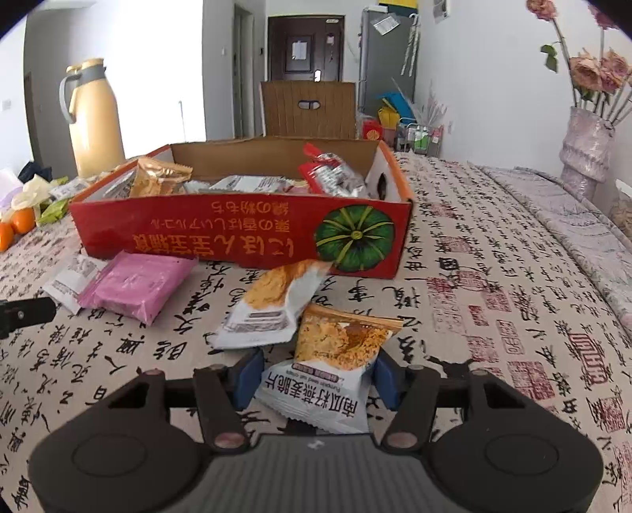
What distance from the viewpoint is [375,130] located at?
1.698 meters

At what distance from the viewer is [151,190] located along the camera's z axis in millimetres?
232

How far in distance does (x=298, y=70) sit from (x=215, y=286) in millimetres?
4748

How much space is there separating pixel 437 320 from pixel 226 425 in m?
0.176

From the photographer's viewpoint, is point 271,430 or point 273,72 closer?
point 271,430

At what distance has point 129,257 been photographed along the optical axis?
0.223m

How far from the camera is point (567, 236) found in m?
0.302

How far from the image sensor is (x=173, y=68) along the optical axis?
6.274 feet

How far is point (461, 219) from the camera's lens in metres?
0.338

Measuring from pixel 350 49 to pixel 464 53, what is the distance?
122.96 inches

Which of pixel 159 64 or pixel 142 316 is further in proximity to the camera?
pixel 159 64

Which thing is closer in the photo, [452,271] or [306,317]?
[306,317]

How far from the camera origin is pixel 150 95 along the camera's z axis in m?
2.064

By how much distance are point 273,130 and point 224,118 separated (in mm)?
2255

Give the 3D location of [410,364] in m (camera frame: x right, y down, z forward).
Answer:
(0.058, 0.049, 0.171)

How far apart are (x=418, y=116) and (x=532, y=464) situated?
2.416m

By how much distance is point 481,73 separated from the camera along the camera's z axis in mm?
1016

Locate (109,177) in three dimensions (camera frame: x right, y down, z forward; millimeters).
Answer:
(-245, -127, 266)

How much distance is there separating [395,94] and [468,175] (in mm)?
2174

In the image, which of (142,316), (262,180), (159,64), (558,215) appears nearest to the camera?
(142,316)

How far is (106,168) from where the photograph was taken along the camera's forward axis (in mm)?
528

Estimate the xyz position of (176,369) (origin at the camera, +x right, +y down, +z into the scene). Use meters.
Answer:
(-0.086, 0.052, 0.161)

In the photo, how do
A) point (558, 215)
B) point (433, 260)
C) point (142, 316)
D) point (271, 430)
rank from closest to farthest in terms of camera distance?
point (271, 430), point (142, 316), point (433, 260), point (558, 215)
